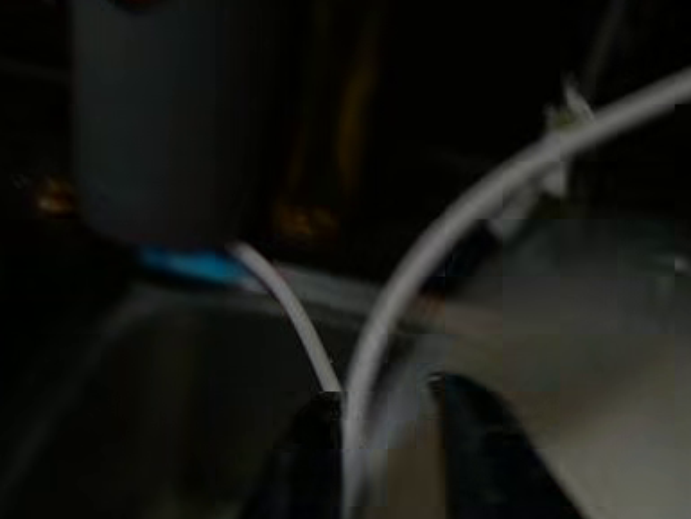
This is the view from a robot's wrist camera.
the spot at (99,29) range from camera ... 352 mm
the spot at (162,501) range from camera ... 446 mm
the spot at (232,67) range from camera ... 370 mm
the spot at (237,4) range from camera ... 355 mm
